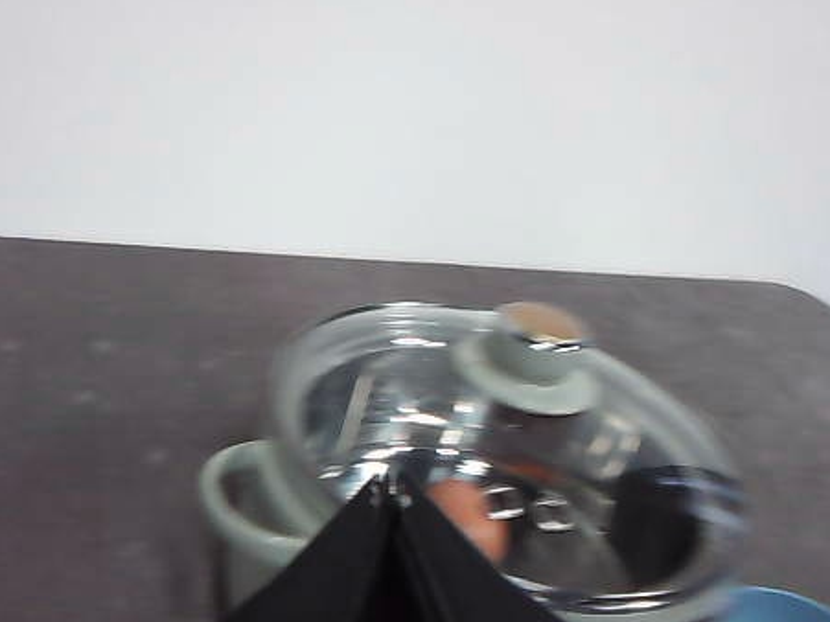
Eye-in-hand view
Q: Where should a robot be, left or right of the lid, to pull it away from the side edge of the picture it's nearest?
A: left
Q: An arm moving in from the image's left side grabs the first object it reaches horizontally. Which is it, the brown egg @ (459, 497) or the lid?
A: the brown egg
